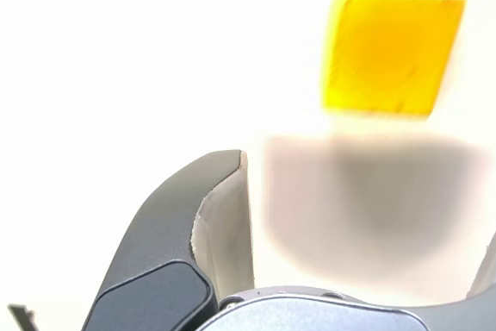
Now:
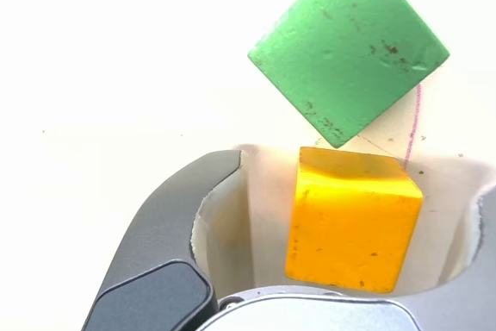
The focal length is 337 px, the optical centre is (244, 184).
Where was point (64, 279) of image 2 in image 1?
[92, 170]
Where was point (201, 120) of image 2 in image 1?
out of view
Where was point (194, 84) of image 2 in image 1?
out of view
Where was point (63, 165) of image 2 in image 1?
[90, 38]
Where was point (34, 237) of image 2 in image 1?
[62, 124]
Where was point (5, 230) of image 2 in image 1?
[33, 119]
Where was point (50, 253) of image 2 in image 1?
[78, 142]
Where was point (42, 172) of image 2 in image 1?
[69, 49]
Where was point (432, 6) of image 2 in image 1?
out of view
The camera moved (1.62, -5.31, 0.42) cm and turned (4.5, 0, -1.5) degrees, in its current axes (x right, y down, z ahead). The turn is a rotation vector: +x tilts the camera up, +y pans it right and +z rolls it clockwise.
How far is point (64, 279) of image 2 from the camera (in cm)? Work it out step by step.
In image 1: (92, 170)
Lens distortion: small
Corrected for the turn = (92, 170) rotated by (-4.5, 0, 1.5) degrees = (92, 193)
Disparity in y = 193 - 279 = -86 px
Pixels from centre = 193 - 184 = 9 px
Depth = (focal length * move down - pixels from centre * move ahead) / disparity = (337 * (-5.31) - 9 * 0.42) / (-86) = (-1789.47 - 3.78) / (-86) = -1793.25 / (-86) = 20.9 cm
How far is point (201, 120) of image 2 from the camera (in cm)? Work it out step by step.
In image 1: out of view, so can't triangulate
Estimated depth ≈ 14.9 cm
